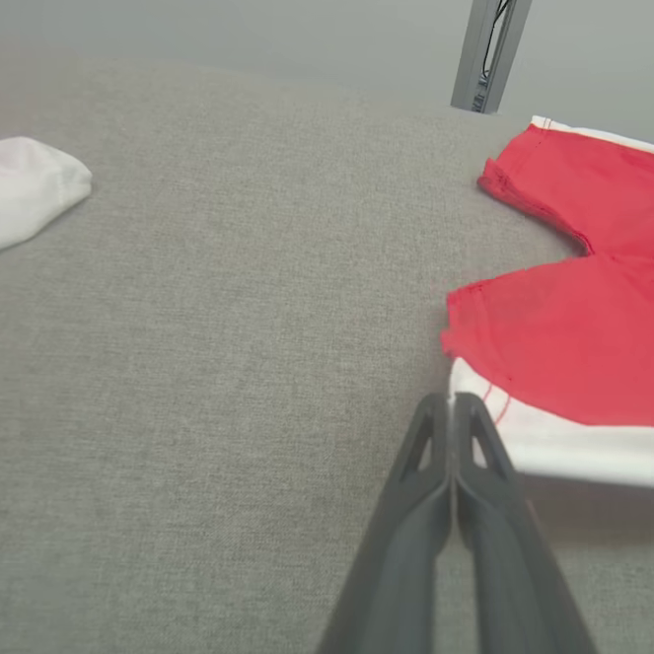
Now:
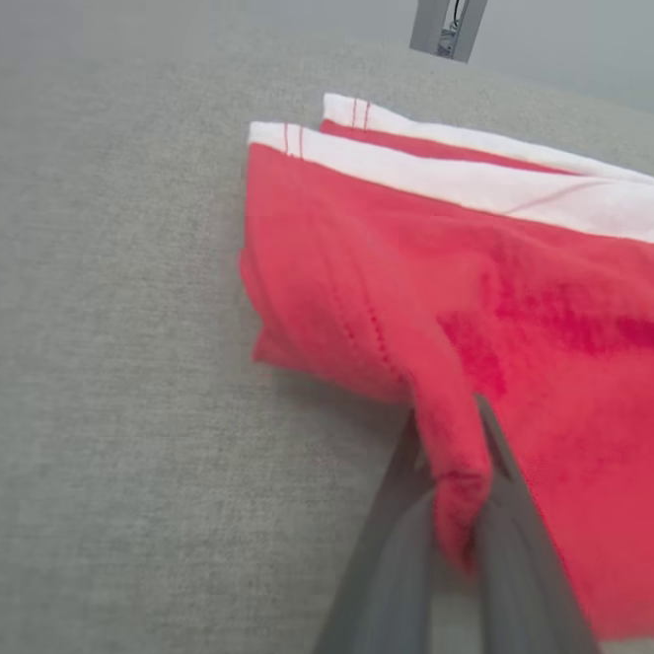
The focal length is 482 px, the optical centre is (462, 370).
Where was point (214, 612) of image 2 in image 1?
[391, 381]
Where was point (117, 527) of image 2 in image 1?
[345, 345]
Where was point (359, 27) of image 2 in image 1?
[413, 87]
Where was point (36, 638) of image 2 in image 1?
[317, 383]
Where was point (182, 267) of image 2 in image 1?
[354, 237]
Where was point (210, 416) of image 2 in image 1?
[379, 303]
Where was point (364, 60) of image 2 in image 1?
[432, 119]
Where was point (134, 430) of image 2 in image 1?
[346, 307]
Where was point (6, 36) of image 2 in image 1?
[224, 112]
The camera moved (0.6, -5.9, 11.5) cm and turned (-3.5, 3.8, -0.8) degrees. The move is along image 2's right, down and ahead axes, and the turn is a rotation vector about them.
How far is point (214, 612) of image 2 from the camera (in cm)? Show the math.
Match in image 1: (391, 381)
Lens distortion: small
Without the rotation = (391, 381) rotated by (3.5, -3.8, 0.8) degrees = (358, 350)
Parallax in y = 350 − 612 = -262 px
Pixels from centre = 350 − 370 = -20 px
Depth = (focal length × move down − pixels from centre × move ahead) / parallax = (482 × (-5.9) − (-20) × 11.5) / (-262) = (-2843.8 − (-230)) / (-262) = -2613.8 / (-262) = 10.0 cm
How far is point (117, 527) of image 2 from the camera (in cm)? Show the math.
Match in image 1: (345, 345)
Lens distortion: too large to triangulate
Depth by eye ≈ 10.0 cm
